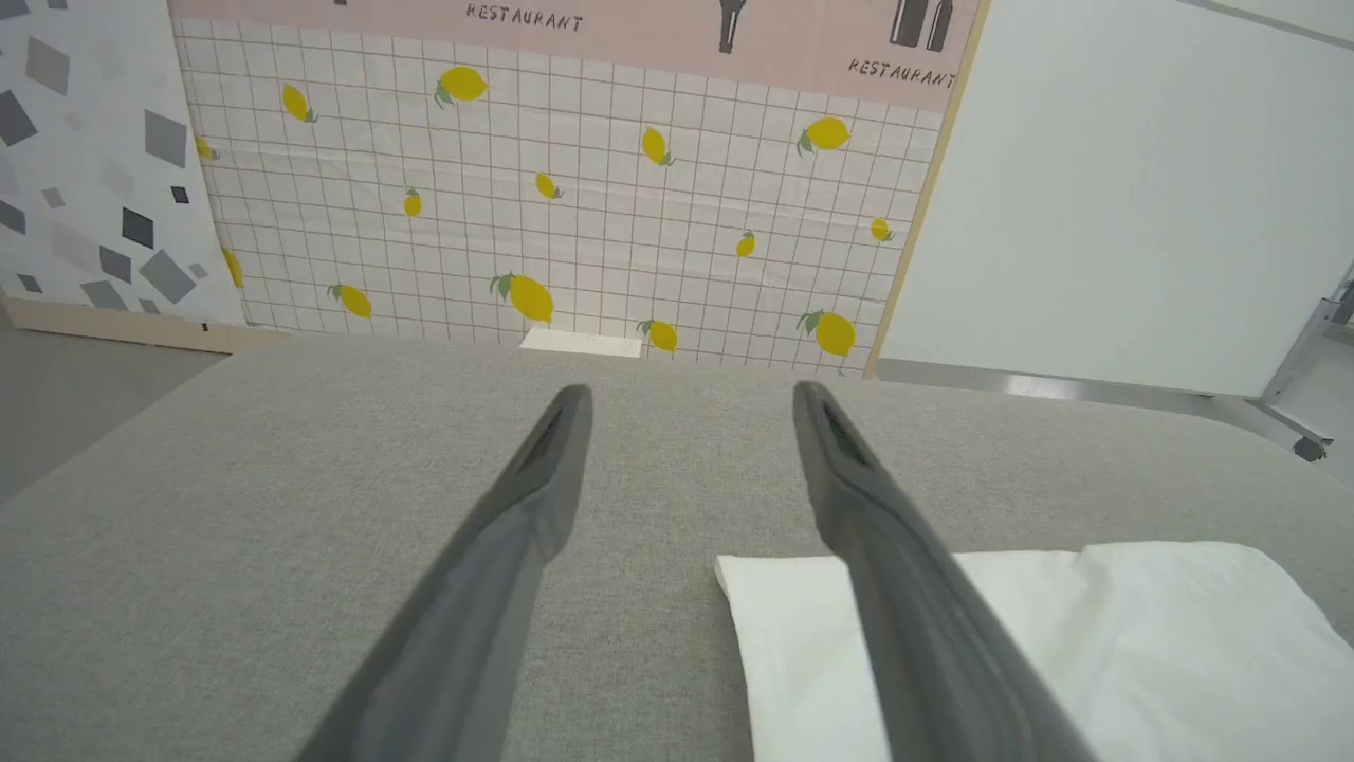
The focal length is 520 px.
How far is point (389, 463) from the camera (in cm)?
33.4
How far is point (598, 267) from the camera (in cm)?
96.4
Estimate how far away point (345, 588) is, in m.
0.25
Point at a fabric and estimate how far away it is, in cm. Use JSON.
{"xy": [218, 548], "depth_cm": 26.5}
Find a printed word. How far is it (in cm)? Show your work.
Pixel: (867, 67)
Edges: (850, 65), (953, 80)
Size in pixels = sqrt((953 - 850)^2 + (80 - 65)^2) = 104 px
True size ≈ 17.0 cm
Distance from the camera = focal length * true size / size in pixels = 520 * 17.0 / 104 = 85.0 cm
